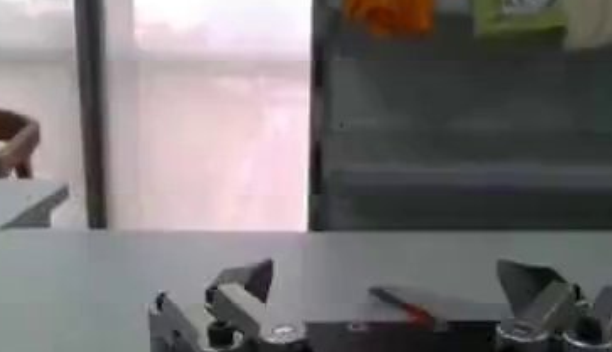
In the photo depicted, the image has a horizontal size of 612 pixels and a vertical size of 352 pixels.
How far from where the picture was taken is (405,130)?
1.485 meters

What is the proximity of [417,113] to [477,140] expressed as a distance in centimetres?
18.7

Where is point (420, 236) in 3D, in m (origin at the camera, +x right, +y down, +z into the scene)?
(0.129, 0.067, 0.621)

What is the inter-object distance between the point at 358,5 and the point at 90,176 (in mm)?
1100

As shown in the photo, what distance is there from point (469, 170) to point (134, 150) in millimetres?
1078

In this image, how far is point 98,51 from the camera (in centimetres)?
170.6

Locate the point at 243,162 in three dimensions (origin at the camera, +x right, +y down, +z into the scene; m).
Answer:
(-0.188, -0.044, 1.742)

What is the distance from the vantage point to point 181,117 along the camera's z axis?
173.1 centimetres

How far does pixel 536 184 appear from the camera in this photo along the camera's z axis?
1.137 m

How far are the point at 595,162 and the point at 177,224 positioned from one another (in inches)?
48.43

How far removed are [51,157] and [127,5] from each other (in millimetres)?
533

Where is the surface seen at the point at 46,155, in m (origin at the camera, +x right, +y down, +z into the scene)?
(-0.804, -0.067, 1.803)

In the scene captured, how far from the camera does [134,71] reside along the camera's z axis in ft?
5.624

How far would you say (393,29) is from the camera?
1.074 m

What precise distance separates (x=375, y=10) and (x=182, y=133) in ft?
2.841

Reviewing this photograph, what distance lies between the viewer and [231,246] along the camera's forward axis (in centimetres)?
60.0

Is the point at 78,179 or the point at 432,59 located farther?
the point at 78,179

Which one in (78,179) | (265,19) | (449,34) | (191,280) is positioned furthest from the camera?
(78,179)

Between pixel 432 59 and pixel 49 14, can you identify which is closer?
pixel 432 59

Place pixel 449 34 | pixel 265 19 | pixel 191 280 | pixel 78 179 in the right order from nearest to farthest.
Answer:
pixel 191 280 → pixel 449 34 → pixel 265 19 → pixel 78 179

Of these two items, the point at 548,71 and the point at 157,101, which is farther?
the point at 157,101

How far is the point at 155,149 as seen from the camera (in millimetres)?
1763

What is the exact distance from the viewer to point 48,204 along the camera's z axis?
0.759m
